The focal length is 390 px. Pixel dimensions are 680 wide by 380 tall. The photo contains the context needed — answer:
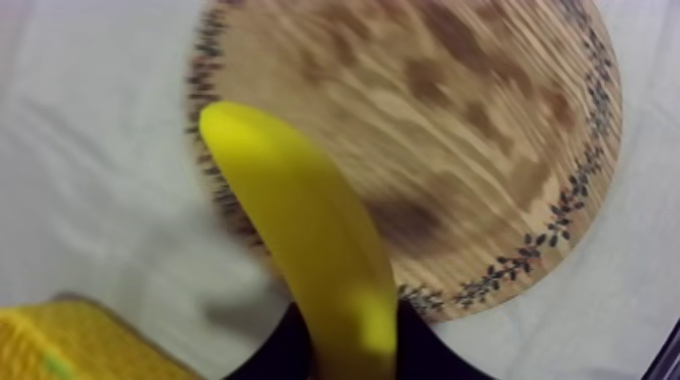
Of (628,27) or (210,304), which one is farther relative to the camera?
(210,304)

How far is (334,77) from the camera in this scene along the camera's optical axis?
0.912 feet

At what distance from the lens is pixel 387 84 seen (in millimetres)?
274

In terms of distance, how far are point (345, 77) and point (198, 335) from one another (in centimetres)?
26.3

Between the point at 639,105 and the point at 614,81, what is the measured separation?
0.100ft

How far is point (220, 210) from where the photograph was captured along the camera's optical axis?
31.0 centimetres

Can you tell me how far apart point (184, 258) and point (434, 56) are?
26.5 cm

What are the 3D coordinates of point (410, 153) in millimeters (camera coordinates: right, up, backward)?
(51, 29, -280)

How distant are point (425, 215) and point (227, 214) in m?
0.157

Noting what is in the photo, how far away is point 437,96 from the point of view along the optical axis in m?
0.271

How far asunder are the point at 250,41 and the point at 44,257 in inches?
13.48

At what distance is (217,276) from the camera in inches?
12.64

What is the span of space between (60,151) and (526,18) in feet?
1.467

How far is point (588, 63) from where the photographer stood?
0.248 metres

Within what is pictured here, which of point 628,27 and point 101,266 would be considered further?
point 101,266

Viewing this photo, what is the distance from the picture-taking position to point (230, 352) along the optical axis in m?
0.332

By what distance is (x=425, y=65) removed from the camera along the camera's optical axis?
0.879 ft

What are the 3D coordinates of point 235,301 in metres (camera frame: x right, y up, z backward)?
(-0.090, -0.094, -0.322)

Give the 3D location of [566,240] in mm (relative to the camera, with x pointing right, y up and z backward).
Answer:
(180, -37, -272)

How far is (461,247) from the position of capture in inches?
11.24
